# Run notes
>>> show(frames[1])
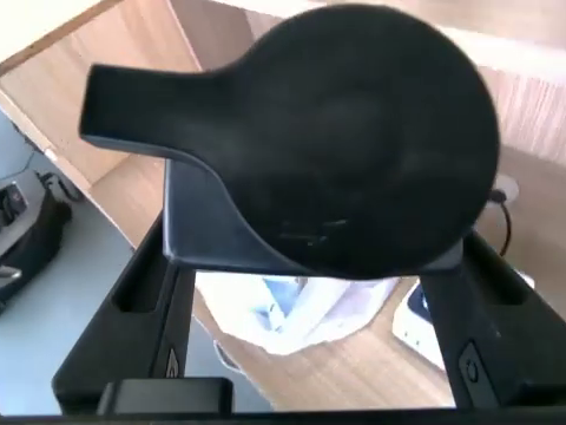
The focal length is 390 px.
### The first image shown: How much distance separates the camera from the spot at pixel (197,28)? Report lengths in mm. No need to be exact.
714

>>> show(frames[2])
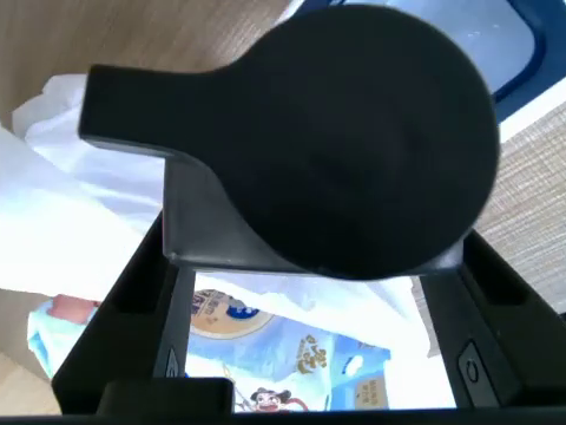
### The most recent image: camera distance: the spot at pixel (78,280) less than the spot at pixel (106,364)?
No

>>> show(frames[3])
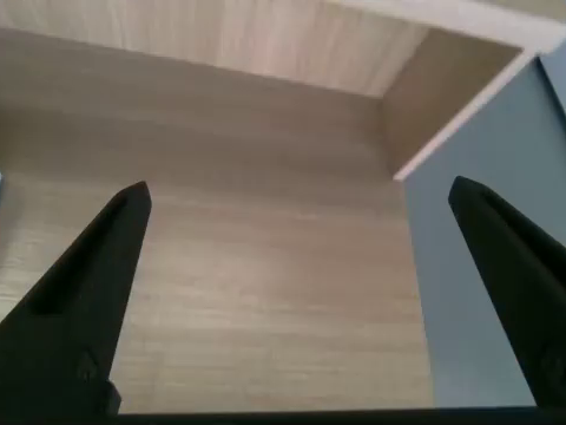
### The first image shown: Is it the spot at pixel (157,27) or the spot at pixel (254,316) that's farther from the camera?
spot at pixel (157,27)

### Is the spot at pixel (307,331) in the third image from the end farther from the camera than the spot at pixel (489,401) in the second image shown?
Yes

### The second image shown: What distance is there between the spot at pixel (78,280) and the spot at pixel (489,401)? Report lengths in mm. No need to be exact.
178

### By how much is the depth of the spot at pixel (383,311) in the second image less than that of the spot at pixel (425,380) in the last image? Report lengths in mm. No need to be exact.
205

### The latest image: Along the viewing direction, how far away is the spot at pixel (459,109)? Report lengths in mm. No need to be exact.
431

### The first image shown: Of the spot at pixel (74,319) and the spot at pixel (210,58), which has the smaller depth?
spot at pixel (210,58)

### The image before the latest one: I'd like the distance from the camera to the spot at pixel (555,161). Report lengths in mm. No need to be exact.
203

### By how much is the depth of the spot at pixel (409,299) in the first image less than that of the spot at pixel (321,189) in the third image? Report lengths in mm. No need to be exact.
112

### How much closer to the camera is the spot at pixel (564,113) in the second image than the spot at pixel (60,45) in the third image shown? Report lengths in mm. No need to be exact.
287

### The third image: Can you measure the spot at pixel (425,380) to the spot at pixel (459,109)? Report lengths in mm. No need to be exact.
307

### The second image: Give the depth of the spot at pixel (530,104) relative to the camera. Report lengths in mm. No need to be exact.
153

